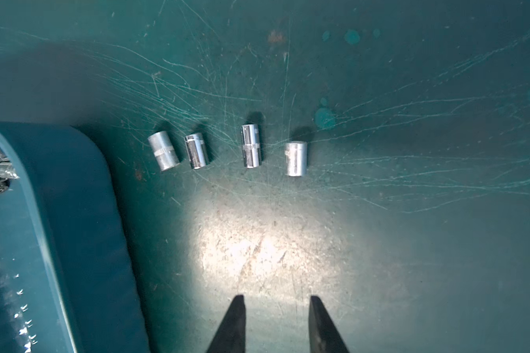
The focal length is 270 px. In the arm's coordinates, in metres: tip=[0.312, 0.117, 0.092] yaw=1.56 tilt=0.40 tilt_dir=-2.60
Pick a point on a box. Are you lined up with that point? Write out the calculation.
Box: pixel (76, 207)
Where the gripper would land: (297, 236)
Gap right in the picture: about -0.127 m
Gap up in the picture: about 0.021 m
Picture right, in the arm's axes = (cos(yaw), sin(yaw)) = (cos(1.56), sin(1.56)) = (0.011, 1.000)
Picture up, in the arm's axes = (-sin(yaw), cos(yaw)) = (-1.000, 0.011)
Move = gap right * picture right + gap up * picture up = -0.127 * (0.011, 1.000) + 0.021 * (-1.000, 0.011) = (-0.022, -0.127) m
New position = tip + move = (0.312, 0.117) + (-0.022, -0.127) = (0.290, -0.010) m
Distance to move = sqrt((-0.022)^2 + (-0.127)^2) = 0.129 m
Lined up (within 0.02 m)? 0.129 >= 0.02, so no
